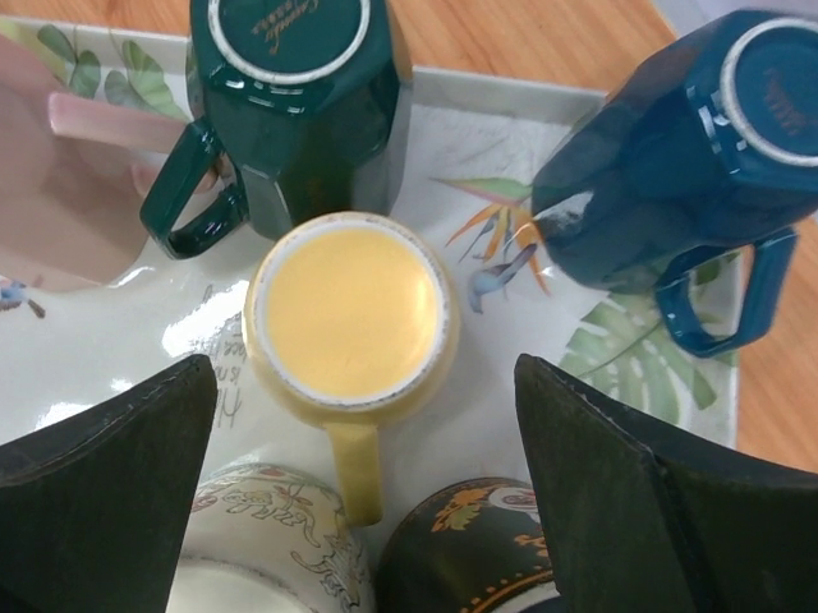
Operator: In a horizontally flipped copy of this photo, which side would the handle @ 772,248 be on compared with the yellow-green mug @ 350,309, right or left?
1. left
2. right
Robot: 1
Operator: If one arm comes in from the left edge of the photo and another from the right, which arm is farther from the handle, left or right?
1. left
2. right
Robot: 1
